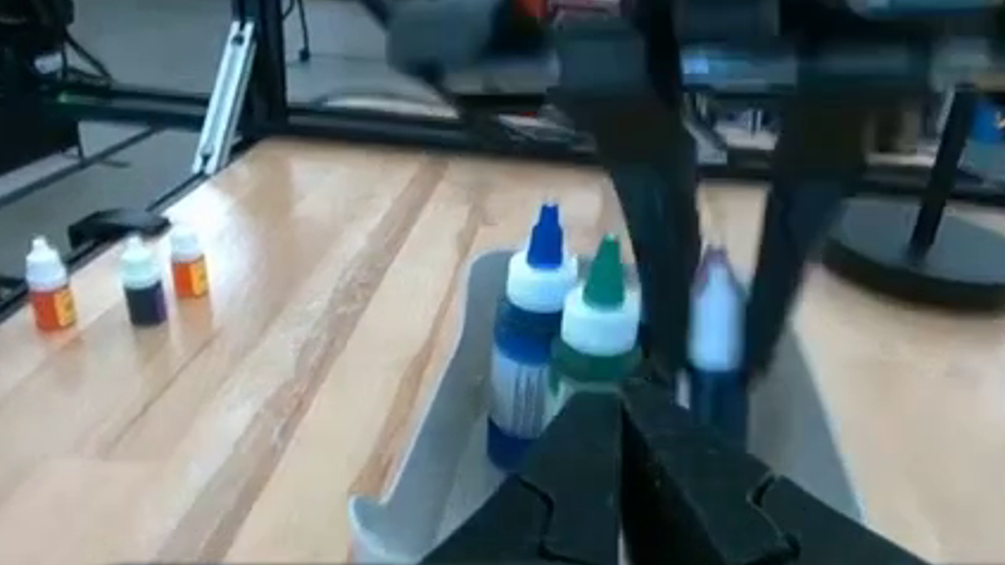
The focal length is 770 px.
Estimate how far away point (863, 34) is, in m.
0.17
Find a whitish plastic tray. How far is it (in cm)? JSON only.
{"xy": [450, 475], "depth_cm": 31.7}
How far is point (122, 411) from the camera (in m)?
0.35
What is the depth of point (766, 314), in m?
0.18
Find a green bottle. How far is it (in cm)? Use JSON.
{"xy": [597, 354], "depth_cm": 27.2}
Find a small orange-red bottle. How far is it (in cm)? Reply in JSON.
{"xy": [53, 309], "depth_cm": 40.4}
